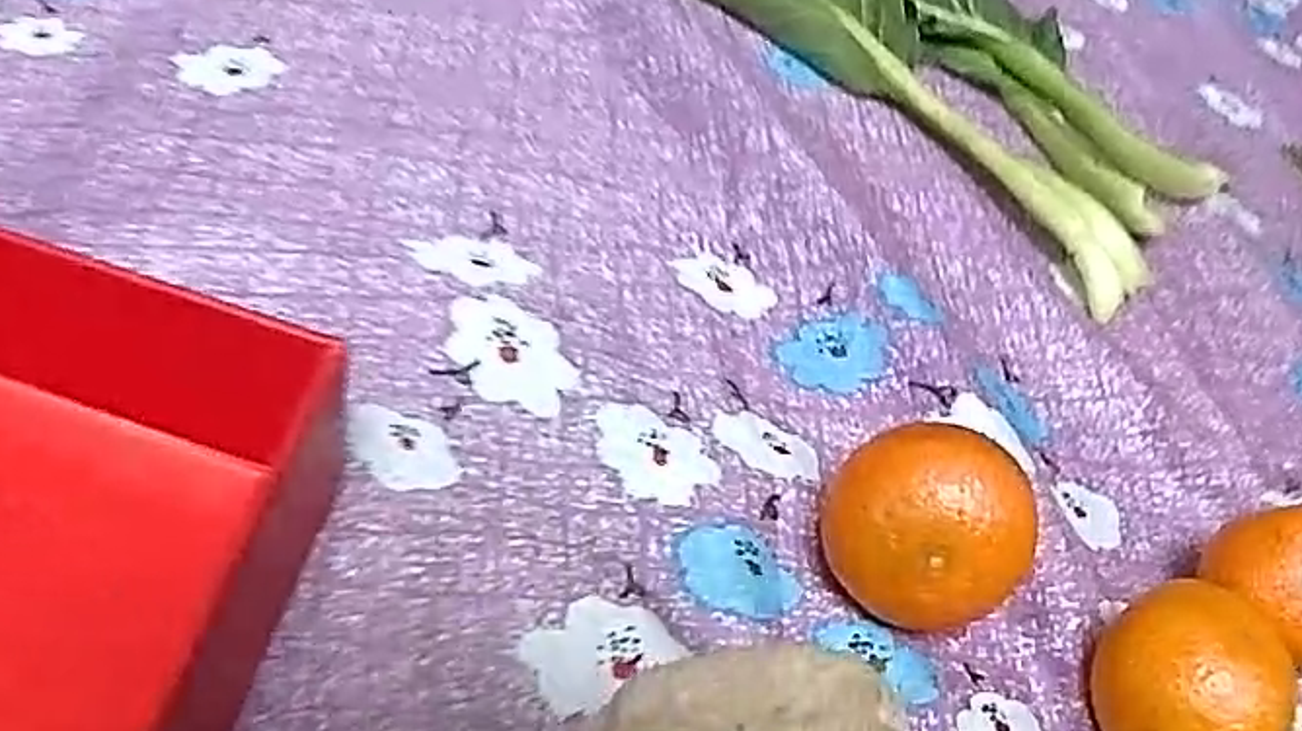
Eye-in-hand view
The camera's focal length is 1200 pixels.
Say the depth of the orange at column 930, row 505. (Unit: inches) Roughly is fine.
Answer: 7 inches
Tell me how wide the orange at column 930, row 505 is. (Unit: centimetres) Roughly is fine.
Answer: 3 centimetres
